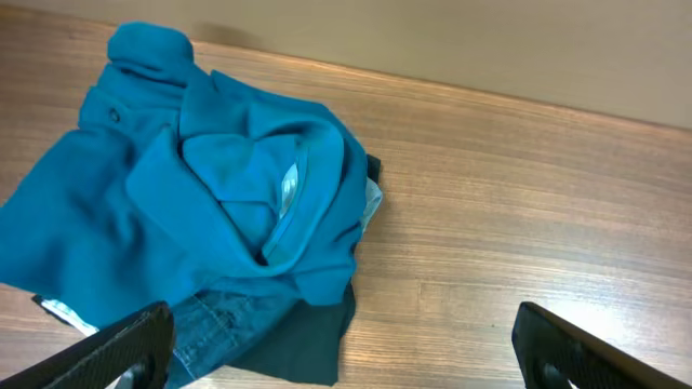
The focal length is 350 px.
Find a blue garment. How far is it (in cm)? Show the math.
Pixel: (141, 222)
Edges: (58, 140), (345, 286)
Size in the image = √((345 − 58)² + (286 − 140)²) = 322 px
True size ≈ 26.7 cm
Depth = focal length × true size ÷ size in the image = 350 × 26.7 ÷ 322 = 29.0 cm
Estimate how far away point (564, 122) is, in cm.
52.0
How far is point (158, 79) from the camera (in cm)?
31.2
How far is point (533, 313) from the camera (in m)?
0.086
